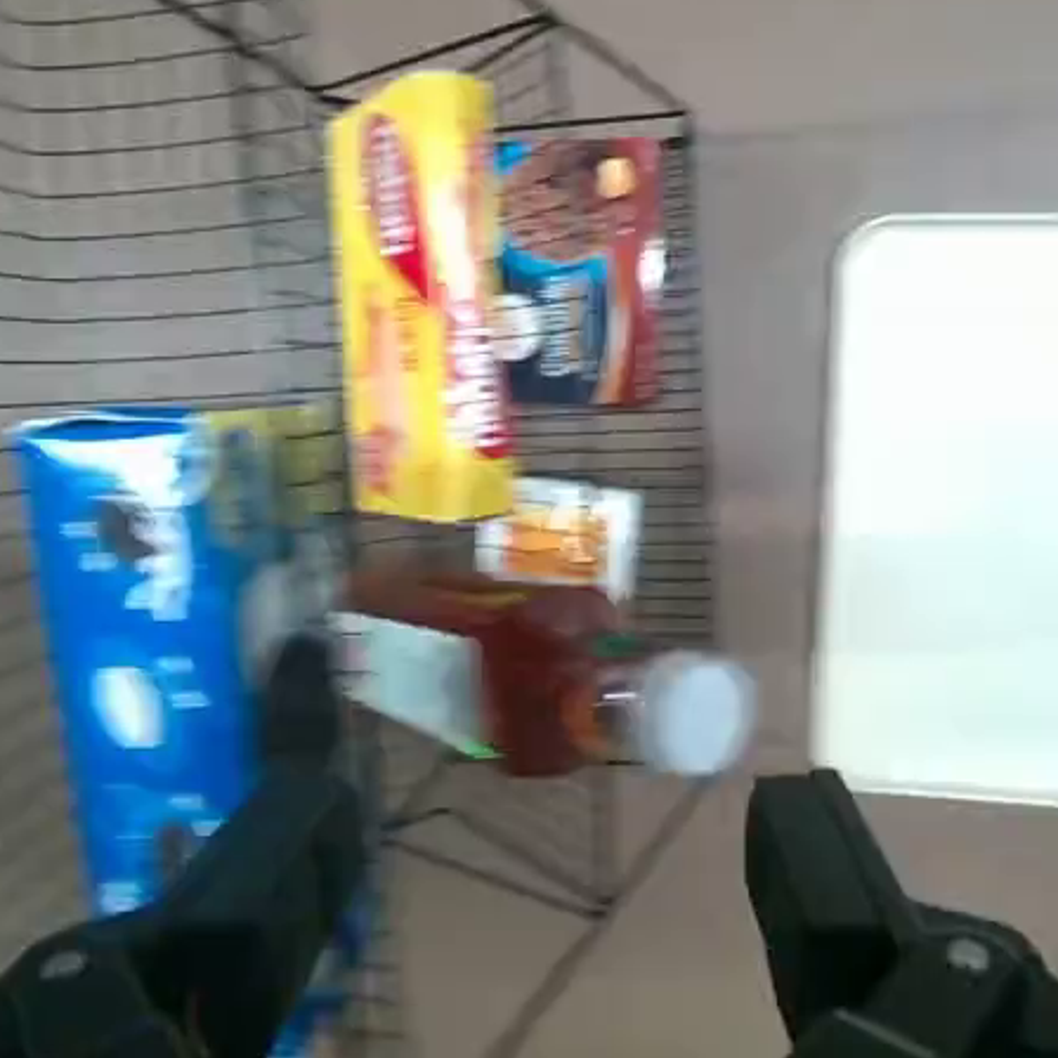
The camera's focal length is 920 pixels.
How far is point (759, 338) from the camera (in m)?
0.599
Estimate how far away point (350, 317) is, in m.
0.458
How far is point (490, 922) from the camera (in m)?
0.685
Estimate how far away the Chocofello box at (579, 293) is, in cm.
54.4
